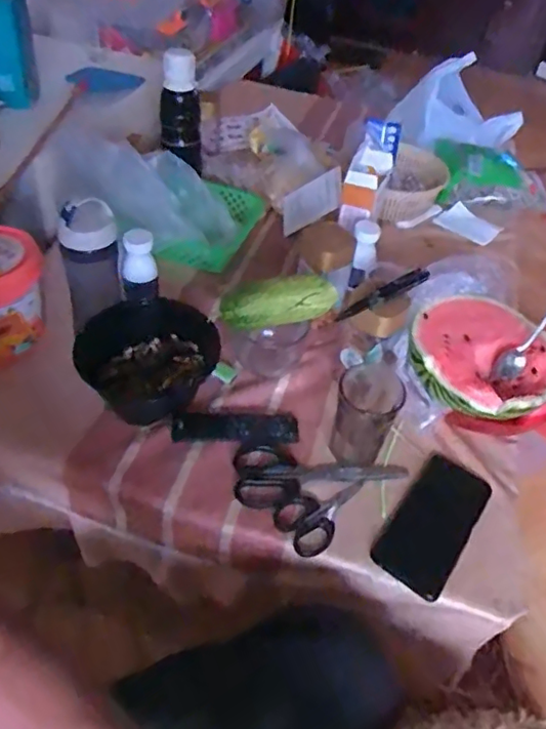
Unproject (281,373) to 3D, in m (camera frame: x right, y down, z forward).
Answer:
(0.011, 0.010, 0.771)

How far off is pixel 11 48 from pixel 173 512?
33.88 inches

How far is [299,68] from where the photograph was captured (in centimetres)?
195.6

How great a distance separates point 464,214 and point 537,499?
612 millimetres

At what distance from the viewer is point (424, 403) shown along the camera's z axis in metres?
0.72

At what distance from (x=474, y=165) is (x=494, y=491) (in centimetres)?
67.8

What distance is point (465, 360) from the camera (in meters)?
0.70

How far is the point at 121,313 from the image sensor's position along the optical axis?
0.73 m

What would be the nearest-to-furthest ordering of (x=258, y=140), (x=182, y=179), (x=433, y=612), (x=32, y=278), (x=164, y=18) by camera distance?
1. (x=433, y=612)
2. (x=32, y=278)
3. (x=182, y=179)
4. (x=258, y=140)
5. (x=164, y=18)

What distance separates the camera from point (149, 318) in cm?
74.1

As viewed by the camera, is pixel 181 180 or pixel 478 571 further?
pixel 181 180

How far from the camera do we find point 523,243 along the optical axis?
175.2cm

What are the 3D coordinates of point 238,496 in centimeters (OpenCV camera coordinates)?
(-3.8, 14.3, 66.1)

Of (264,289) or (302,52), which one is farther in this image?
(302,52)

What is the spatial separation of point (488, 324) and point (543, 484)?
0.67 m

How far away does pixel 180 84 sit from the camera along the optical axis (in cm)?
90.3

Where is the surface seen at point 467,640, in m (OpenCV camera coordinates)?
(0.201, 0.281, 0.634)

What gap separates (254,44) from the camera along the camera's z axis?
178.8 cm

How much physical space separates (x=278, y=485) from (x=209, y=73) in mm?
1304

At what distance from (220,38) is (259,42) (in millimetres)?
160

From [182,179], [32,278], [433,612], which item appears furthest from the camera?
[182,179]

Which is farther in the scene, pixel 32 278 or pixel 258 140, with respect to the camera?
pixel 258 140

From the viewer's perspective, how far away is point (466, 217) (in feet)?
3.61
